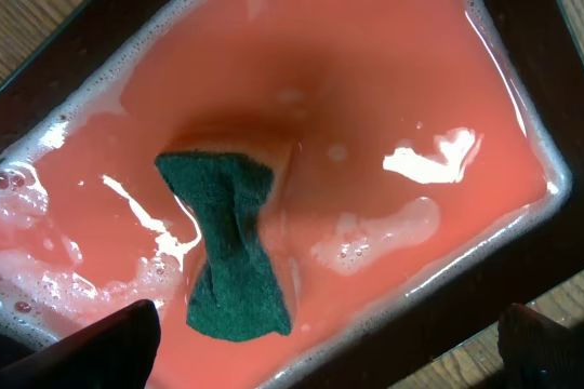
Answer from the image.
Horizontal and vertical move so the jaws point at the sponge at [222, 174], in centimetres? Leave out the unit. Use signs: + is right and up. -3.9, +2.2
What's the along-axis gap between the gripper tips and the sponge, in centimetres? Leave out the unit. 5.0
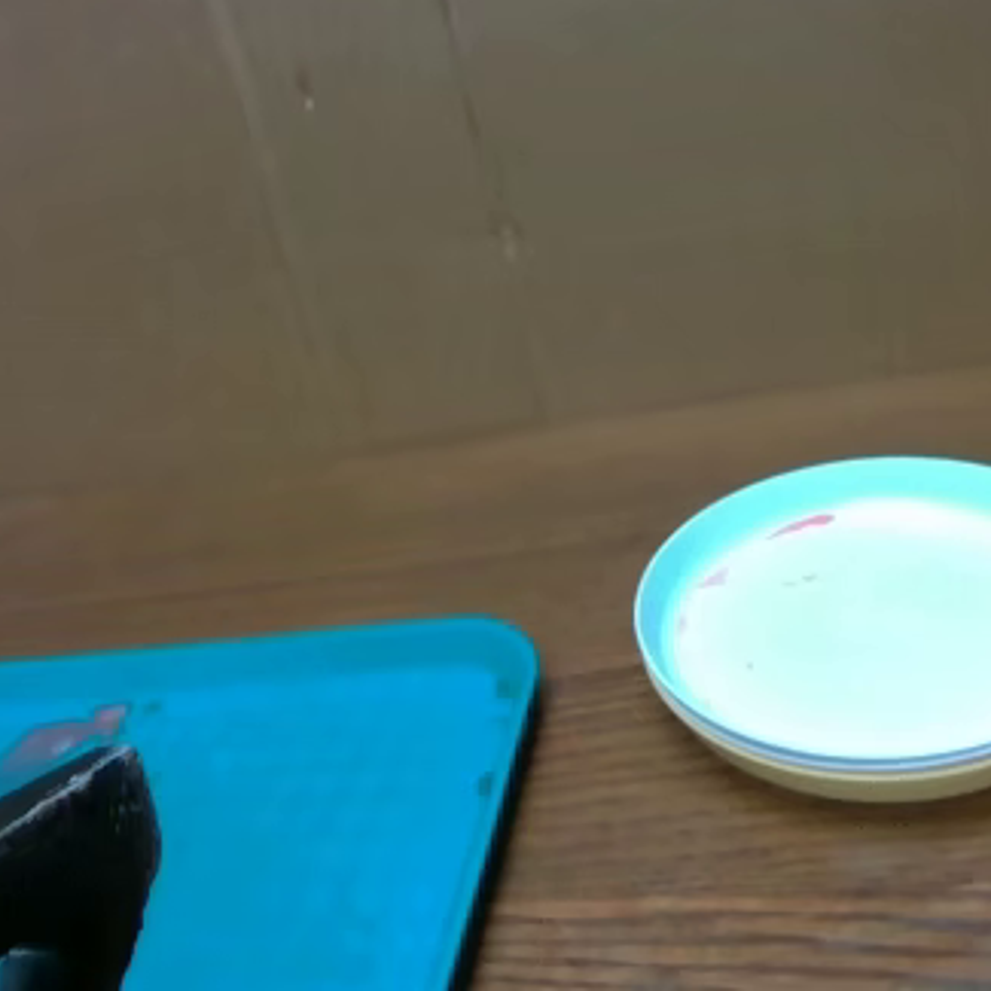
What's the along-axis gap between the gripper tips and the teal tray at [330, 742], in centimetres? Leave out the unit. 24.1
